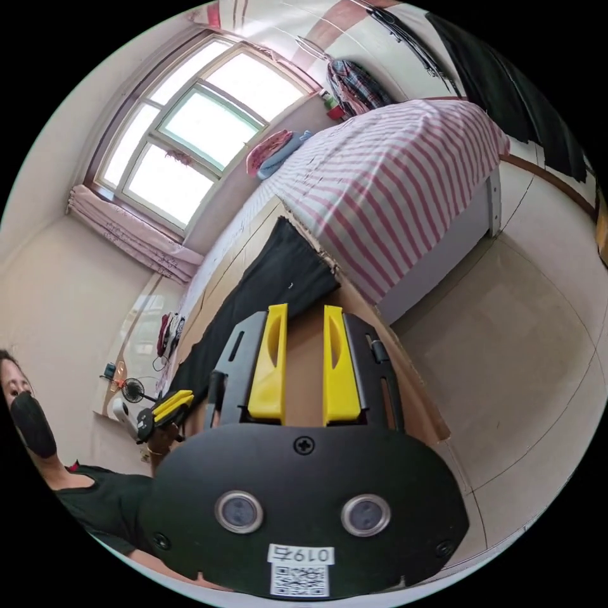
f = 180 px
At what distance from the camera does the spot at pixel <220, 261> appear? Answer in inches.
56.4 inches.
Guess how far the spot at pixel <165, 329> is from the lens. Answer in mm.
1384 millimeters.
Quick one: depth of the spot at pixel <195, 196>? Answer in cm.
235.4 centimeters.
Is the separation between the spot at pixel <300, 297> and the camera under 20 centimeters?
No.
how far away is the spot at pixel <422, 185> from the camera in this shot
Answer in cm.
33.9 centimeters.
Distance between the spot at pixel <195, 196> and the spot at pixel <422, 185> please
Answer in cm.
337.0 centimeters.
